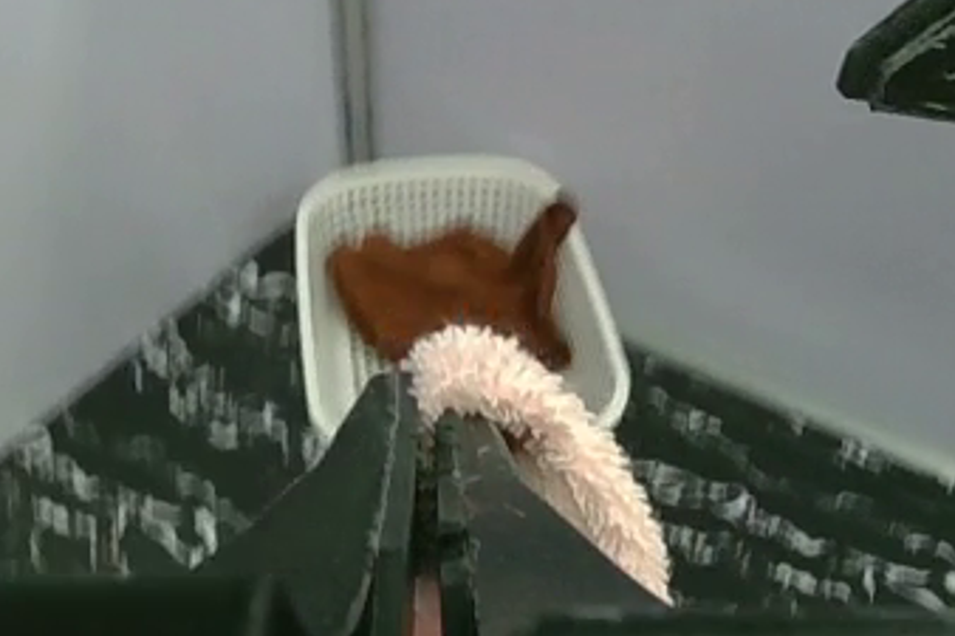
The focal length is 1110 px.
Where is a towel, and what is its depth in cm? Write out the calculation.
Location: (405, 292)
Endpoints: (328, 274), (554, 282)
Size in pixels = sqrt((554 - 328)^2 + (282 - 274)^2) = 226 px
Real size ≈ 19.8 cm
Distance = focal length * real size / size in pixels = 1110 * 19.8 / 226 = 97.2 cm
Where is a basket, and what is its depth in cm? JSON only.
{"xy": [405, 199], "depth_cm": 103.8}
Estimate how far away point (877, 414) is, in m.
0.918
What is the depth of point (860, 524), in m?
0.833
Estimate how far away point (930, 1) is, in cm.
29.1
